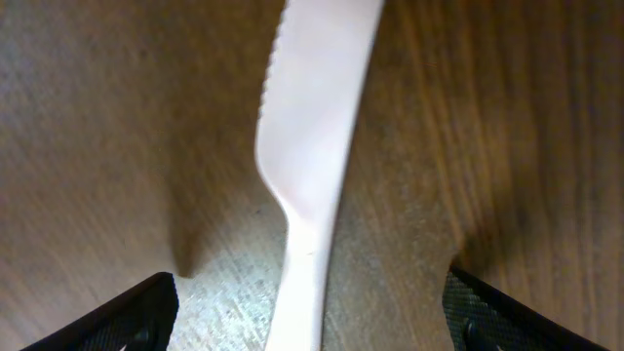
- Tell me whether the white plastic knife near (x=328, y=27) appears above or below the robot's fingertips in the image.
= above
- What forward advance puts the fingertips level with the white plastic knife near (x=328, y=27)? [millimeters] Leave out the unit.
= 7
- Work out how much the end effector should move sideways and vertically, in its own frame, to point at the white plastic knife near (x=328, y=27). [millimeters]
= 4 right, 71 up
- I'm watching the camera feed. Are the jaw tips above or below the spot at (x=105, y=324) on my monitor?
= above
